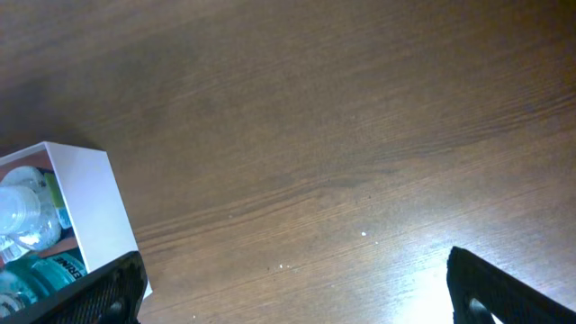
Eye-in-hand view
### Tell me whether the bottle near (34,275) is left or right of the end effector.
Left.

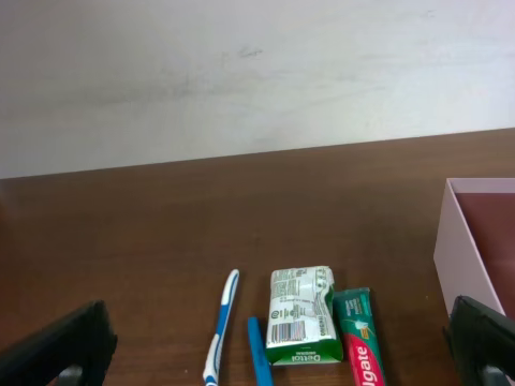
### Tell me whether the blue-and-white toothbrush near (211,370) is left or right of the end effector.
Left.

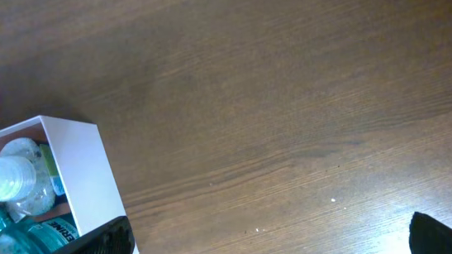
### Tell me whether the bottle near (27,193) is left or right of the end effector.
Left.

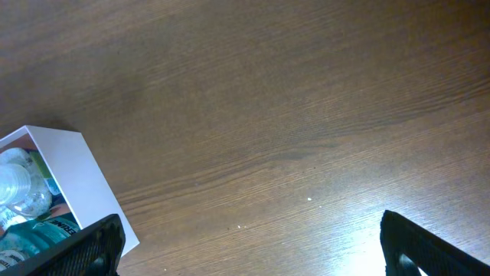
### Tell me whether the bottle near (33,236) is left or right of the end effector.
Left.

